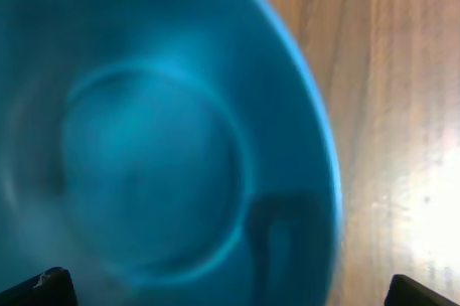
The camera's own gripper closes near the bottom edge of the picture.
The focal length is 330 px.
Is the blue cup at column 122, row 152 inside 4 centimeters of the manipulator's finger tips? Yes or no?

No

